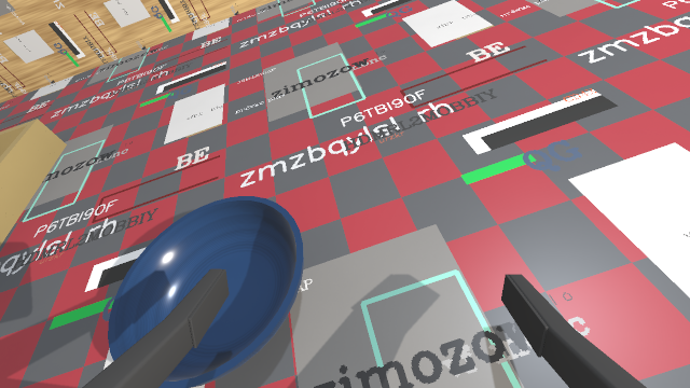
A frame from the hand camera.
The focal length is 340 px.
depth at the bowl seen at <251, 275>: 0.17 m
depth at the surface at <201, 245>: 0.18 m
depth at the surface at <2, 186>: 0.26 m
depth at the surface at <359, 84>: 0.27 m
